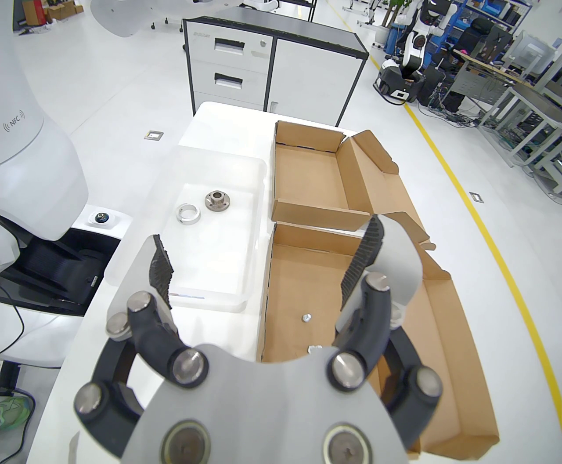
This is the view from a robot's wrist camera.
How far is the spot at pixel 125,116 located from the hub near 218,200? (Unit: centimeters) It's about 198.8 centimetres.
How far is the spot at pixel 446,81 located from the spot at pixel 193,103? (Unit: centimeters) It's about 391.7 centimetres.
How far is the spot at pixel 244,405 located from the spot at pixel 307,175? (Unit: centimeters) It's about 58.3 centimetres.
